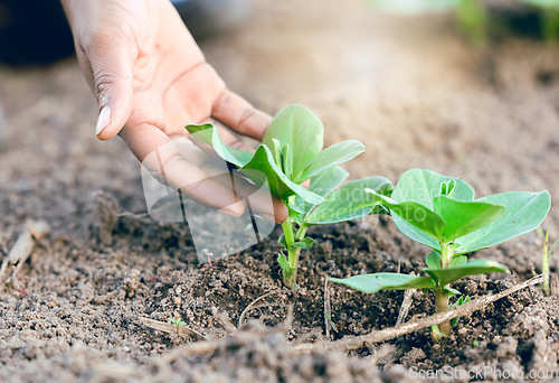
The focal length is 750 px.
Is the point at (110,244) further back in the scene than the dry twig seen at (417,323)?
yes

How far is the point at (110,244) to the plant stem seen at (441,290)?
234 mm

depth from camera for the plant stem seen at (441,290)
406 mm

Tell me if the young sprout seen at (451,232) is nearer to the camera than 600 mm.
yes

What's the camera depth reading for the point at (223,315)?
427 mm

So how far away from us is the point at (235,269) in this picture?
459 mm

